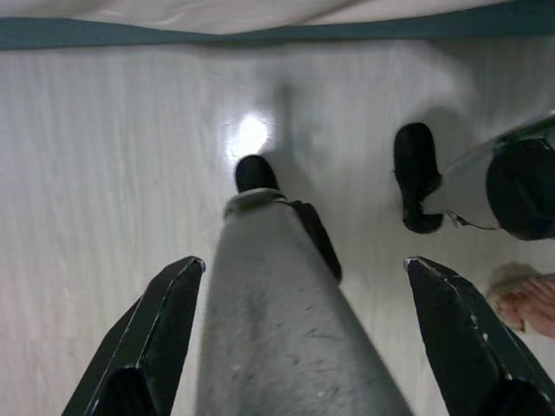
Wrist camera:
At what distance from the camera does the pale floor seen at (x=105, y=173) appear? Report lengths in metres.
0.622 metres
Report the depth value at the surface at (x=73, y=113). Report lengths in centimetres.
59.6 centimetres
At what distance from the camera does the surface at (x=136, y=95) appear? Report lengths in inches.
23.3 inches
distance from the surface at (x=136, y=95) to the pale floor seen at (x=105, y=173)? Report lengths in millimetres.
148 millimetres
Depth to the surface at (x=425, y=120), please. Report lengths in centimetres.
60.0 centimetres
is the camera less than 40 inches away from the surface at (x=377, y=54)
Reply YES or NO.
YES
